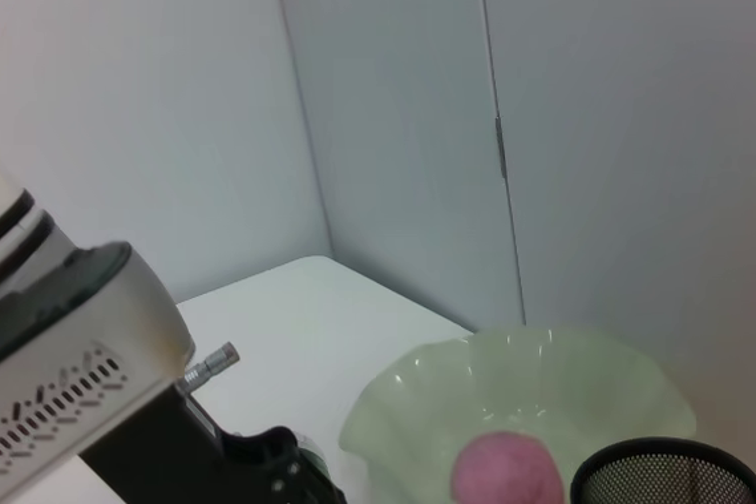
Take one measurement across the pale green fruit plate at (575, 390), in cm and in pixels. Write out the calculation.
True span ≈ 21.7 cm
Edge pixels: (341, 431), (680, 393)
Span in the image = √((680 - 341)² + (431 - 393)²) = 341 px
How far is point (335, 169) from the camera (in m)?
0.919
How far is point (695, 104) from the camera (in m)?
0.446
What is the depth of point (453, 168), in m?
0.688
